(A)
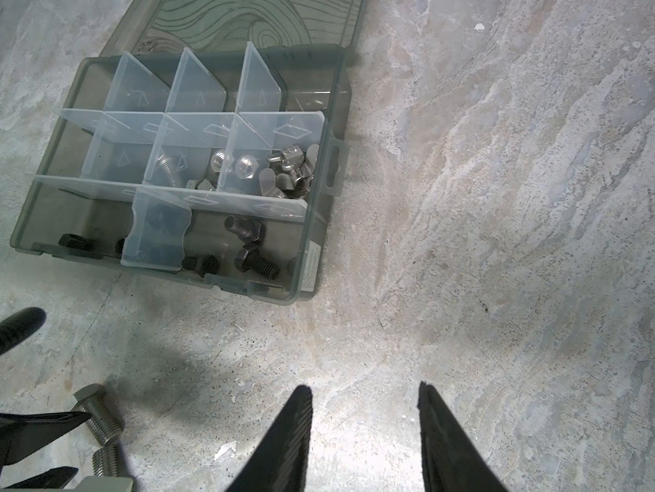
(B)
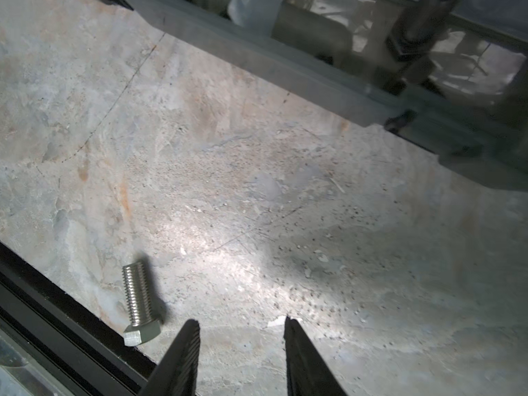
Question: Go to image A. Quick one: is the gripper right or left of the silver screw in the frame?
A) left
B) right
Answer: B

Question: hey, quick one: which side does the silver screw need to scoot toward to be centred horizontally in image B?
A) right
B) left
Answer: A

